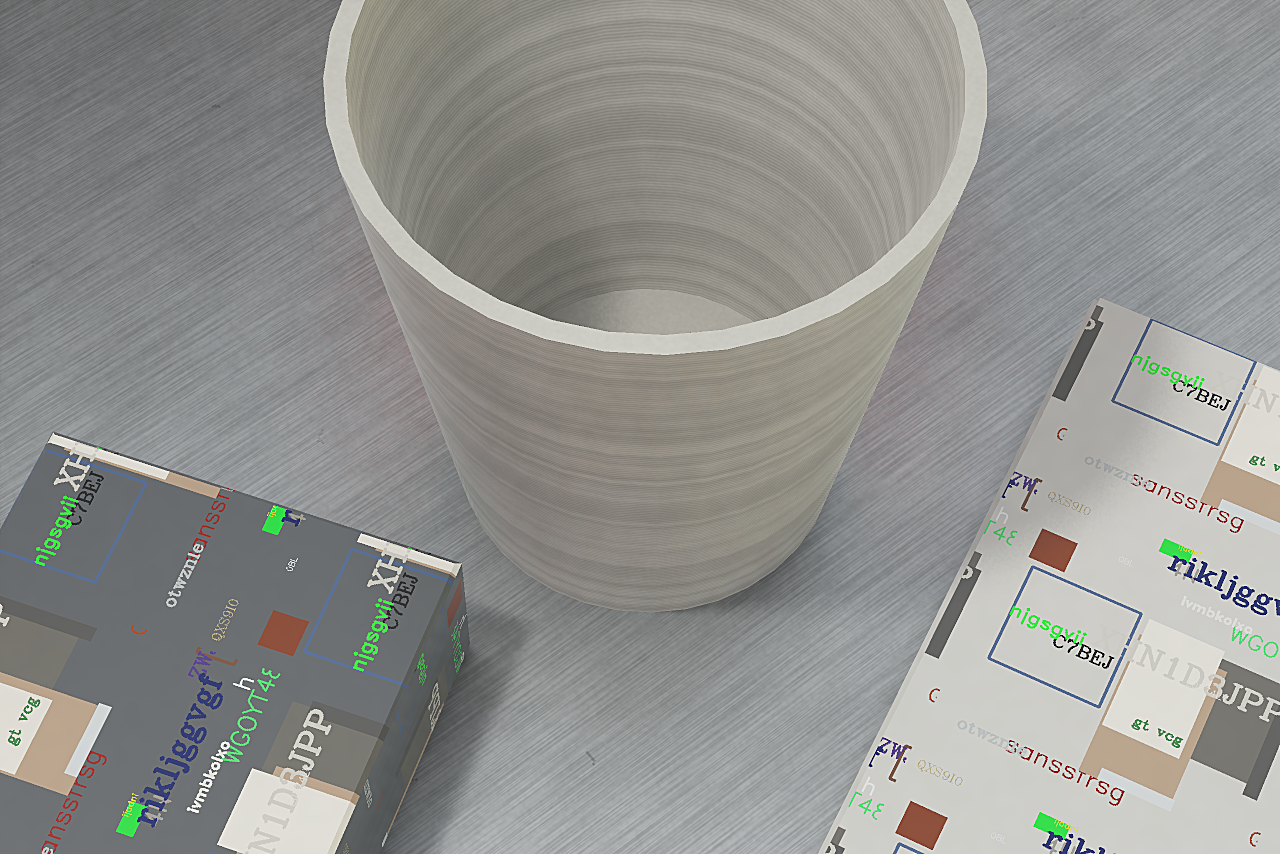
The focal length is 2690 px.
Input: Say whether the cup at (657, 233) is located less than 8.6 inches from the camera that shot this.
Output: No.
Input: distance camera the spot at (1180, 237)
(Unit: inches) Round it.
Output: 19 inches.
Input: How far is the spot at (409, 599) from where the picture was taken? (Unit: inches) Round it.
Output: 16 inches.
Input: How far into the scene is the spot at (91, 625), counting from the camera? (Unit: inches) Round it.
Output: 16 inches.
